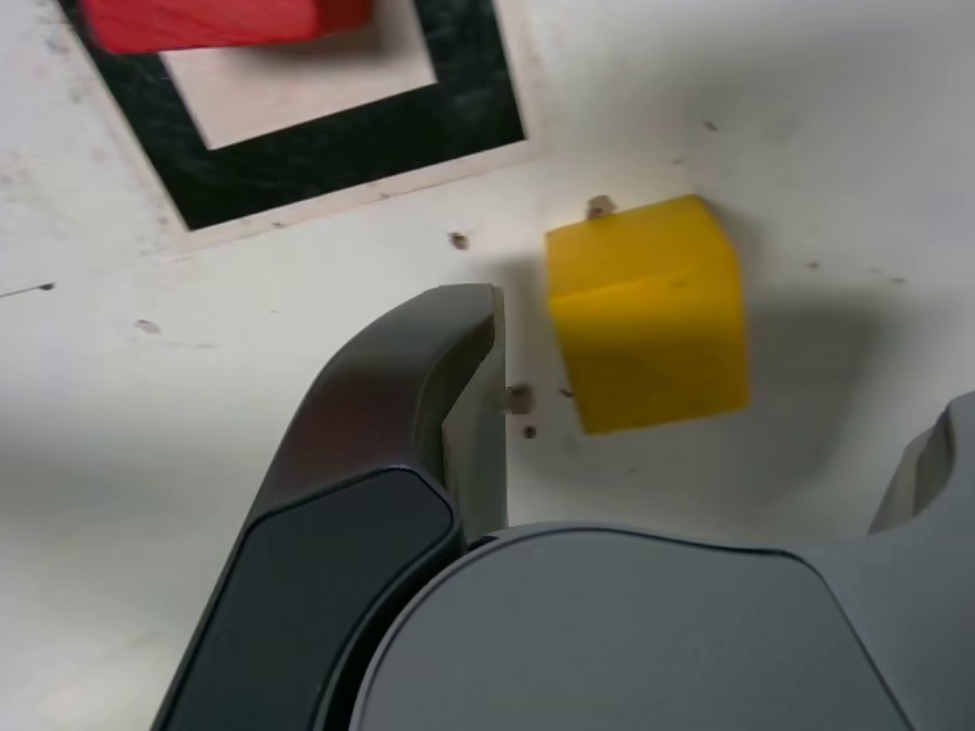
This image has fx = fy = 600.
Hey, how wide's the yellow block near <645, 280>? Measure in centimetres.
It's about 3.6 cm across.
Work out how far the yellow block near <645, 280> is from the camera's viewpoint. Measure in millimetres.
About 115 mm.
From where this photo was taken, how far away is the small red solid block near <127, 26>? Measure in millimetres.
The depth is 102 mm.
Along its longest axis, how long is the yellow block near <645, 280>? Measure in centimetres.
close to 5.2 cm
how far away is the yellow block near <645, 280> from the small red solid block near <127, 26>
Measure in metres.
Roughly 0.103 m in a straight line.
